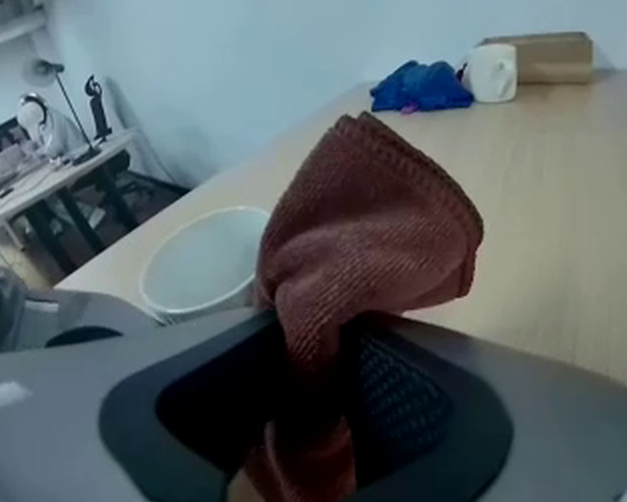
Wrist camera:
Query: Distance, point (50, 209) to the tan box located at (542, 57)?
Result: 2852 millimeters
Query: How far away does the tan box located at (542, 57) sit from the point where this was shot?
Result: 396 millimeters
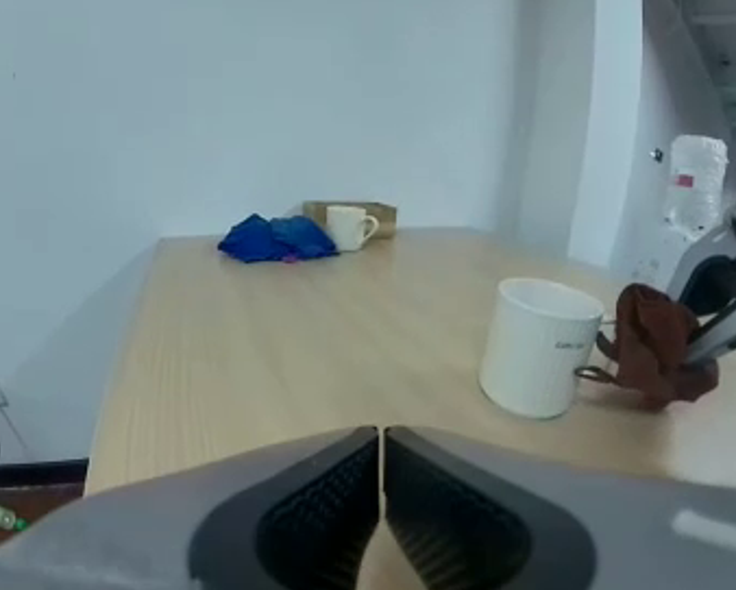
Query: Distance, the blue cloth located at (279, 242) to point (421, 201)?
Result: 591 millimeters
Query: How far away does the blue cloth located at (279, 242) sit from the point where this was shot?
Result: 605 millimeters
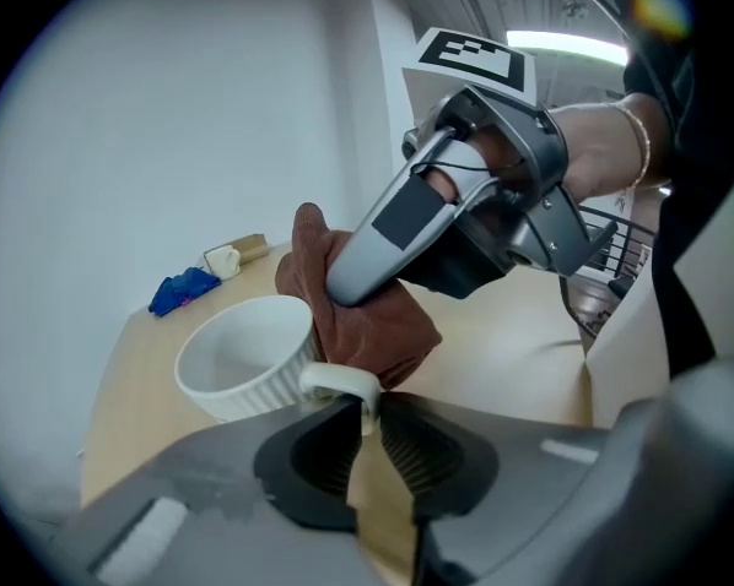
Query: Distance, point (467, 269) to the pale wooden worktop located at (508, 347)?
Result: 140 millimeters
Query: How far away does point (492, 386) sit from the point where this was shot?
Result: 144 millimeters
